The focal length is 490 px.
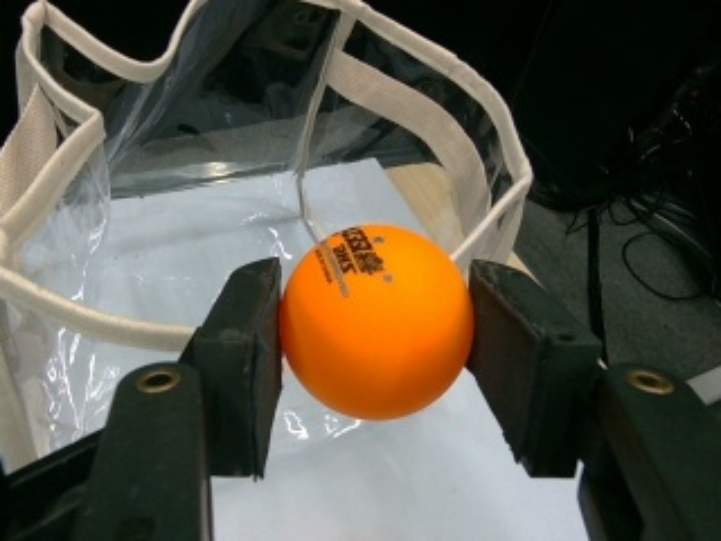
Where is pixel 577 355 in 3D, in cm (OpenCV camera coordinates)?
(2.9, 1.1, 6.7)

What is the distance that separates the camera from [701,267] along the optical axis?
5.188 ft

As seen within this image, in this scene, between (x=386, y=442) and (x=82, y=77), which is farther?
(x=386, y=442)

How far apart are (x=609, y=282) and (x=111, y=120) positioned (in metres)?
1.47

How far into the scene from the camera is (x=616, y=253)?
60.40 inches

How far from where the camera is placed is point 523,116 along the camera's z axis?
63.51 inches

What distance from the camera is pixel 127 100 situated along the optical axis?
0.835 ft

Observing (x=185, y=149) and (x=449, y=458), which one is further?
(x=185, y=149)

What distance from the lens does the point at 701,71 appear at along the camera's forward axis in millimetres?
1461

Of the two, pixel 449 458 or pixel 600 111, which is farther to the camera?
pixel 600 111

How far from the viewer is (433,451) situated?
347mm

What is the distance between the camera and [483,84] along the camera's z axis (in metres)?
0.28

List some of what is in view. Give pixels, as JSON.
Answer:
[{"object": "orange ball", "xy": [377, 318]}]

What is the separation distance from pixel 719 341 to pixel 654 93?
70.4cm

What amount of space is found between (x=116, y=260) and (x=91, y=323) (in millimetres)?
288

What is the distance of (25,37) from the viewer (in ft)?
0.69

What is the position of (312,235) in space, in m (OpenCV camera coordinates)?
(-0.045, -0.032, 0.447)

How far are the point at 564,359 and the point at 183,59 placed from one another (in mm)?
300
